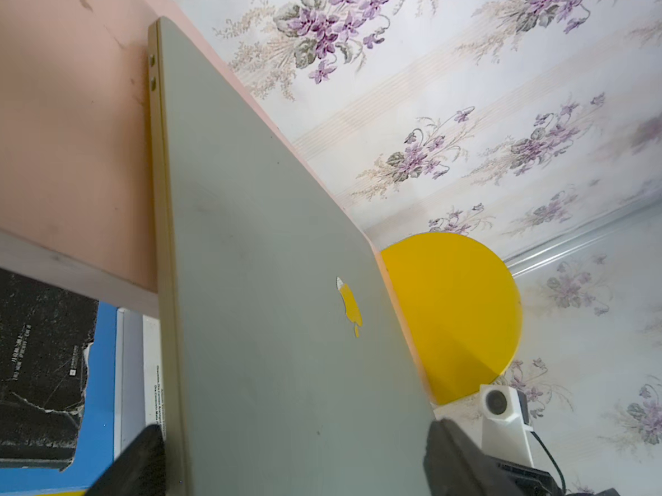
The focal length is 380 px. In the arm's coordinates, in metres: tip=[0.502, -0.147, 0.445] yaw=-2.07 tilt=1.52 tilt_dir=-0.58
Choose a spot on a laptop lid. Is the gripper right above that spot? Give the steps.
Laptop lid: pixel (266, 301)
Where the gripper would land: (249, 459)
Gap right in the picture ≈ -0.001 m
Gap up in the picture ≈ 0.054 m
Picture right, in the arm's axes = (cos(yaw), sin(yaw)) = (cos(-2.07), sin(-2.07)) = (-0.479, -0.878)
Picture up, in the arm's axes = (-sin(yaw), cos(yaw)) = (0.878, -0.479)
Move = gap right × picture right + gap up × picture up = -0.001 × (-0.479, -0.878) + 0.054 × (0.878, -0.479) = (0.048, -0.025) m
Goal = tip + move = (0.502, -0.147) + (0.048, -0.025) = (0.550, -0.172) m
Length of the move = √(0.048² + (-0.025)²) = 0.054 m
Lined up (within 0.02 m)? 0.054 ≥ 0.02, so no
